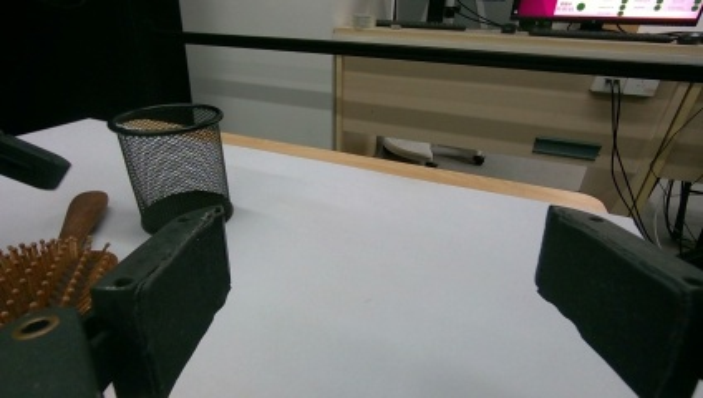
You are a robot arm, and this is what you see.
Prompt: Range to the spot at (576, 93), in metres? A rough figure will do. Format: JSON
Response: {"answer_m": 1.22}

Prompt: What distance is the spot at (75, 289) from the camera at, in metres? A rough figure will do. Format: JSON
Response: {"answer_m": 0.22}

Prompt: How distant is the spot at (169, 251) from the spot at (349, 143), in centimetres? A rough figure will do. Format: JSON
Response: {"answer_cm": 167}

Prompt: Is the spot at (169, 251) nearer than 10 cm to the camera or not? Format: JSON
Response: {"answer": true}

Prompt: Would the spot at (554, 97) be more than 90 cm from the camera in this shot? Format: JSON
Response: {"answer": true}

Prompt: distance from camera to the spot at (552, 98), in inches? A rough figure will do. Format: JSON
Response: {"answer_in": 49}

